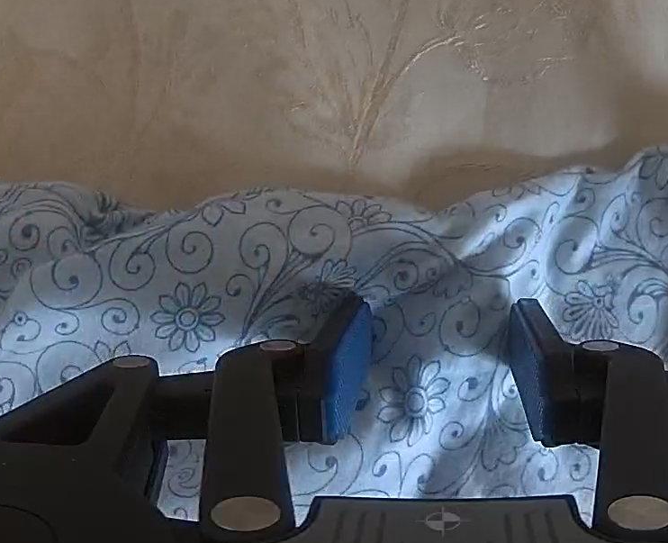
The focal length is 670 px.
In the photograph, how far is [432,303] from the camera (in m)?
0.150

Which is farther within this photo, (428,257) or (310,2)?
(310,2)

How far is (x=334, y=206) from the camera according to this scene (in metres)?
0.152

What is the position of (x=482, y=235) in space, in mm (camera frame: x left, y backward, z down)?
(-34, -153, -8)

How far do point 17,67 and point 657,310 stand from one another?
190 mm

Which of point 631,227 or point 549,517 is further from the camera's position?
point 631,227

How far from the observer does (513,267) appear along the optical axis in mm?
154

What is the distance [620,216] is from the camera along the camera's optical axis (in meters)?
0.160

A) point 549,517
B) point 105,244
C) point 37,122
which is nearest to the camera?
point 549,517

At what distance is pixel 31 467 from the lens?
0.241ft

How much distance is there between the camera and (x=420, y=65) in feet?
0.595

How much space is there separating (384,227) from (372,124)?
4.1 centimetres

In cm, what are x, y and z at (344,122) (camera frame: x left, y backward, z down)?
(-0.2, -17.8, -4.0)

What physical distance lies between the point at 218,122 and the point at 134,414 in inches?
4.24

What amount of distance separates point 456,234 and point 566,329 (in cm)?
3.6

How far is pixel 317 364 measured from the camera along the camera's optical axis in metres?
0.107

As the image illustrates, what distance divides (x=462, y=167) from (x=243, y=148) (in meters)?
0.059

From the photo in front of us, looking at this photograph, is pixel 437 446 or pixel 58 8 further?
pixel 58 8

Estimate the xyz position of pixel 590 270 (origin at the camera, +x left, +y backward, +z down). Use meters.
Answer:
(-0.063, -0.159, 0.001)

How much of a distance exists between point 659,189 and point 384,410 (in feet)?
0.297

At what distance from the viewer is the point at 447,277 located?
151 mm

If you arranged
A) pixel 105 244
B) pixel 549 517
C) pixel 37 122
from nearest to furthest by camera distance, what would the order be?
pixel 549 517 → pixel 105 244 → pixel 37 122

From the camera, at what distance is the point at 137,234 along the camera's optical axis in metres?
0.150
